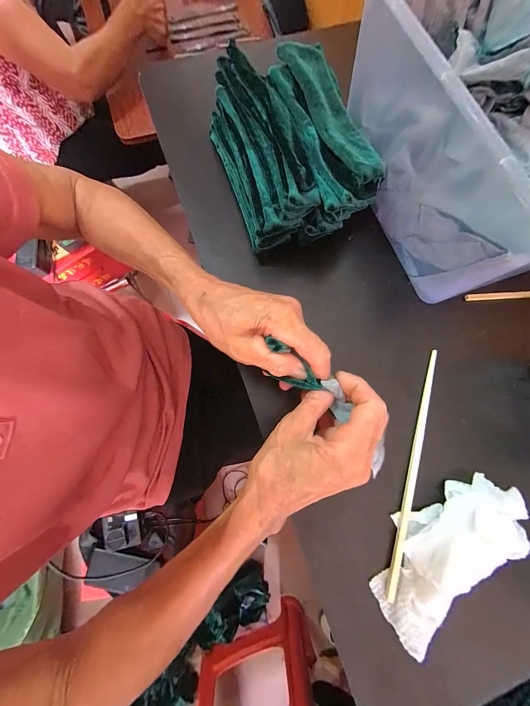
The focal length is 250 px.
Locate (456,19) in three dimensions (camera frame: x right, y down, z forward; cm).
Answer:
(18.9, -33.1, 24.7)

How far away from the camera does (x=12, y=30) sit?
19.09 inches

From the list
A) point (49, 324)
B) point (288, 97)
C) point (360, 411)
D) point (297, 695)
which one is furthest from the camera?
point (297, 695)

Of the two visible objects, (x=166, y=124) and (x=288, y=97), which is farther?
(x=166, y=124)

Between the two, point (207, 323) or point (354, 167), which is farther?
point (354, 167)

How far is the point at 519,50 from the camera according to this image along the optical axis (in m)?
0.216

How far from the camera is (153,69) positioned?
0.375 m

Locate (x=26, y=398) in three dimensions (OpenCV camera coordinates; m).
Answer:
(-0.178, 0.034, 0.186)

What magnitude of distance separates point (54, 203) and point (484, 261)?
1.253 feet

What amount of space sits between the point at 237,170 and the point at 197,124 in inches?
9.08

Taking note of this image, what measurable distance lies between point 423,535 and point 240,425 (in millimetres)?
346

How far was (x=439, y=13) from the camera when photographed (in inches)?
9.55

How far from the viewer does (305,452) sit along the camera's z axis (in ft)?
0.577

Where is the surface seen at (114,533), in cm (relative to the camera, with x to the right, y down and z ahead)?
(-32.3, 38.8, 53.6)

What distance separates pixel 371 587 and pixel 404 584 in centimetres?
2.9

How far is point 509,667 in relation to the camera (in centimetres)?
22.5

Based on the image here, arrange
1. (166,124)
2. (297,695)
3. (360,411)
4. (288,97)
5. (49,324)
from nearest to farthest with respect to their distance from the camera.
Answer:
(360,411) → (49,324) → (288,97) → (166,124) → (297,695)

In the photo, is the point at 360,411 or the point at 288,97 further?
the point at 288,97

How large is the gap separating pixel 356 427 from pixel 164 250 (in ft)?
0.737

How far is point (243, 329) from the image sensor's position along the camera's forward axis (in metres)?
0.186

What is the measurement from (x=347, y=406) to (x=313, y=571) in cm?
16.3

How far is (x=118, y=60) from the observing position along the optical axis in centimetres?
58.5

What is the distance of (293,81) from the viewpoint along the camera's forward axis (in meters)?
0.258
